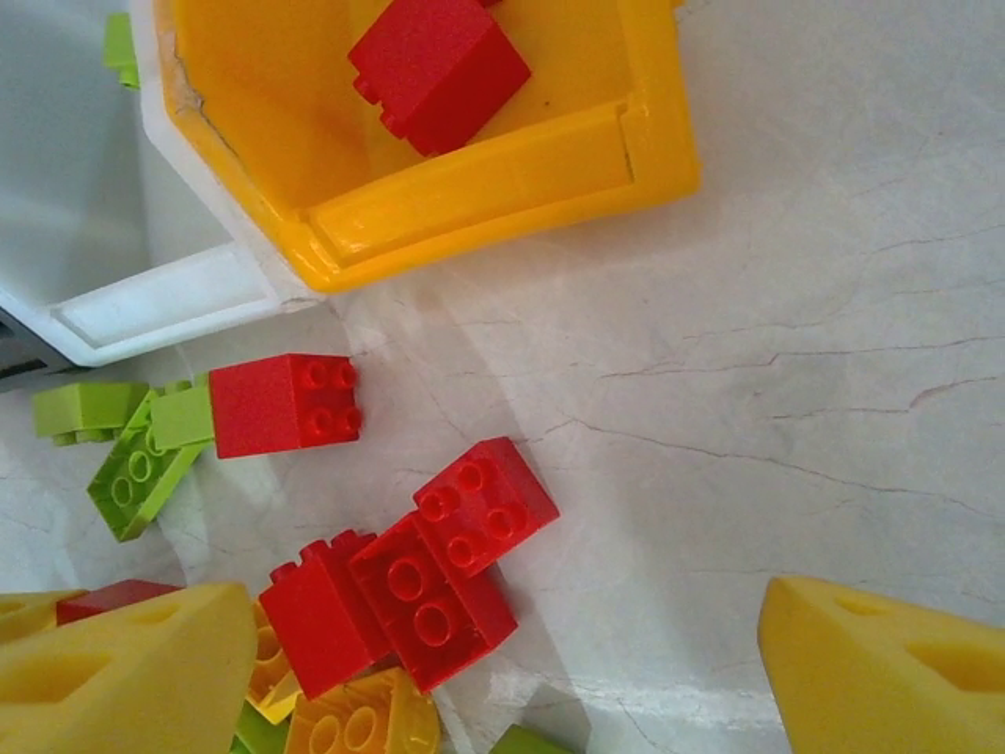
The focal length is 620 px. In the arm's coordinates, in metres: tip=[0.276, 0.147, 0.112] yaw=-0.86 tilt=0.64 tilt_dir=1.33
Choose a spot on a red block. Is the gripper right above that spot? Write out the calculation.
Red block: at (437, 71)
Spot straight below the gripper: (638, 509)
Error right in the picture ≈ -0.046 m
Error up in the picture ≈ 0.126 m
Picture right, in the arm's axes = (cos(yaw), sin(yaw)) = (cos(-0.86), sin(-0.86)) = (0.652, -0.758)
Picture up, in the arm's axes = (-sin(yaw), cos(yaw)) = (0.758, 0.652)
Move = error right × picture right + error up × picture up = -0.046 × (0.652, -0.758) + 0.126 × (0.758, 0.652) = (0.066, 0.117) m
New position = tip + move = (0.276, 0.147) + (0.066, 0.117) = (0.342, 0.264) m
Length of the move = √(0.066² + 0.117²) = 0.134 m
Lined up (within 0.02 m)? 0.134 ≥ 0.02, so no
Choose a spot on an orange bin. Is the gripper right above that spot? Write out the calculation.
Orange bin: at (518, 175)
Spot straight below the gripper: (638, 509)
Error right in the picture ≈ -0.020 m
Error up in the picture ≈ 0.091 m
Picture right, in the arm's axes = (cos(yaw), sin(yaw)) = (cos(-0.86), sin(-0.86)) = (0.652, -0.758)
Picture up, in the arm's axes = (-sin(yaw), cos(yaw)) = (0.758, 0.652)
Move = error right × picture right + error up × picture up = -0.020 × (0.652, -0.758) + 0.091 × (0.758, 0.652) = (0.056, 0.074) m
New position = tip + move = (0.276, 0.147) + (0.056, 0.074) = (0.332, 0.221) m
Length of the move = √(0.056² + 0.074²) = 0.093 m
Lined up (within 0.02 m)? 0.093 ≥ 0.02, so no
